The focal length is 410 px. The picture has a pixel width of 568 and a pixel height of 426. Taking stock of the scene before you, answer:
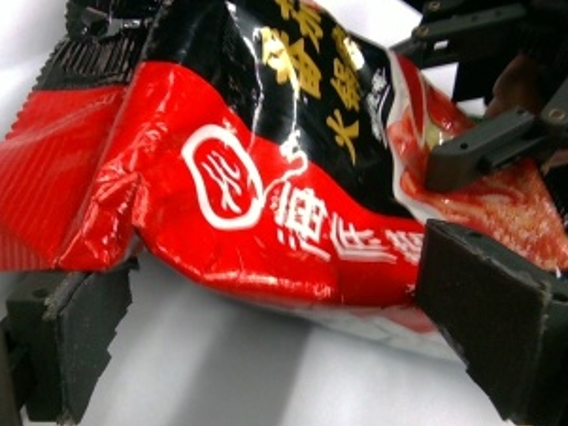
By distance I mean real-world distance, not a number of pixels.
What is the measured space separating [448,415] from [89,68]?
5.98 inches

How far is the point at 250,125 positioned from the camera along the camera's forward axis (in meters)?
0.111

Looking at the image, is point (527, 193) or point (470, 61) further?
point (470, 61)

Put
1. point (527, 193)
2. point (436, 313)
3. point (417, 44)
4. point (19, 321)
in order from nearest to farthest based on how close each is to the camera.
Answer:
point (19, 321), point (436, 313), point (527, 193), point (417, 44)

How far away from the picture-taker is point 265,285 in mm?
99

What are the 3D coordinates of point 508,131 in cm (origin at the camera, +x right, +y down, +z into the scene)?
(8.4, -3.1, 16.4)

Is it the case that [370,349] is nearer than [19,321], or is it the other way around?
[19,321]

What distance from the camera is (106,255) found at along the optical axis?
0.226 ft

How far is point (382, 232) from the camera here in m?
0.131

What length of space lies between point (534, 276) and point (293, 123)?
7.2 centimetres

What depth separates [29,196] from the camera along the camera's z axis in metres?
0.070

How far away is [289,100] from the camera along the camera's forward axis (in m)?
0.120

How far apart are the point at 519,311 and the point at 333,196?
0.062 meters

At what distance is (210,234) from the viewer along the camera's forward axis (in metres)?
0.094

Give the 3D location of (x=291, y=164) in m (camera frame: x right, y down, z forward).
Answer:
(0.002, -0.013, 0.116)

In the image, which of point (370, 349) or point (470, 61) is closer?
point (370, 349)

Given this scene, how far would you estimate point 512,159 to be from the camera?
0.170 meters

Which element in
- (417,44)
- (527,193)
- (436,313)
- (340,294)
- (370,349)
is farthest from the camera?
(417,44)

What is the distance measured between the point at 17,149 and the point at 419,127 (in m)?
0.147

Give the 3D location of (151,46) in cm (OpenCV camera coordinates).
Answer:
(-3.3, -4.2, 9.9)

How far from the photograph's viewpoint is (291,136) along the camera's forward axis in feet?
0.388

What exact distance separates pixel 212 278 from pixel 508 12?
196 millimetres

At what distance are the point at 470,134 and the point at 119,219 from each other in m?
0.141
